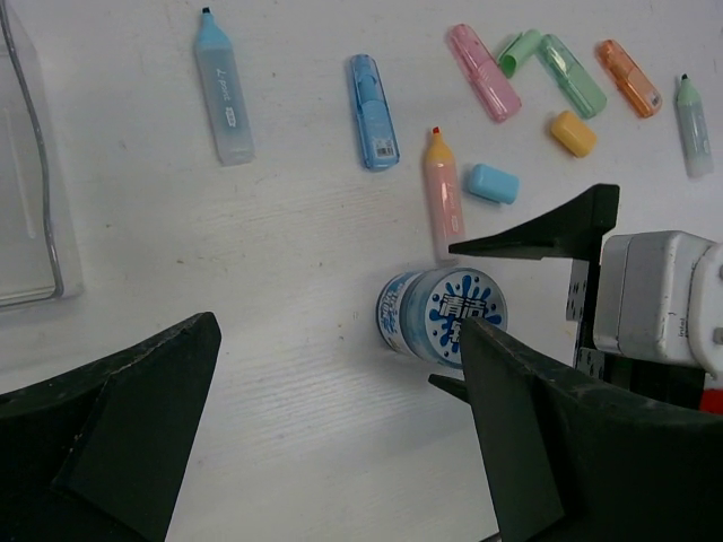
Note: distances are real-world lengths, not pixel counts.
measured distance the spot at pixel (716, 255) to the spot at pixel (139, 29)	33.5 cm
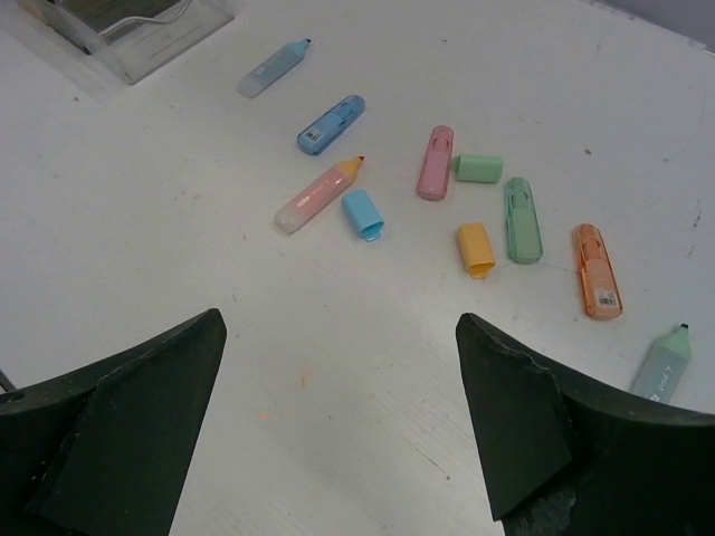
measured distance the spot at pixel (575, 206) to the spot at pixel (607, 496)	37.8 cm
